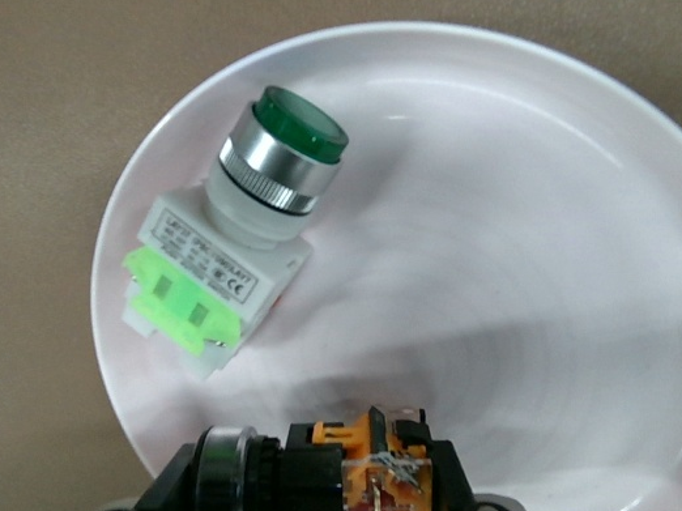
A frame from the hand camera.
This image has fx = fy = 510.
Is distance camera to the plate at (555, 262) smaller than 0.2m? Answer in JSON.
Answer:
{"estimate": true}
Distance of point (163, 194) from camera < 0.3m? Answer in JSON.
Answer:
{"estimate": true}
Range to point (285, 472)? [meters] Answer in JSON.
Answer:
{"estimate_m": 0.129}
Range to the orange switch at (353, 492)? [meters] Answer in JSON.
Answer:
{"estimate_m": 0.128}
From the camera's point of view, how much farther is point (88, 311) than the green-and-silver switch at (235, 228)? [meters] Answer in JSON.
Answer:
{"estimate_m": 0.059}
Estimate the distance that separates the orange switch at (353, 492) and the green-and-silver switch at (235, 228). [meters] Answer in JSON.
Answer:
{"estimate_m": 0.074}
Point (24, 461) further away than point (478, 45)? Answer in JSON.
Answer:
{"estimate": true}
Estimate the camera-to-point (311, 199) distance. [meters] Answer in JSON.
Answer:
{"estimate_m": 0.123}
